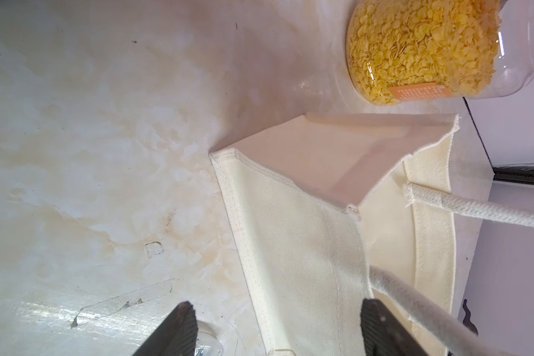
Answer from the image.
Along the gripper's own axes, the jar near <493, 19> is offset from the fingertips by 0.189 m to the right, 0.096 m up and 0.195 m forward.
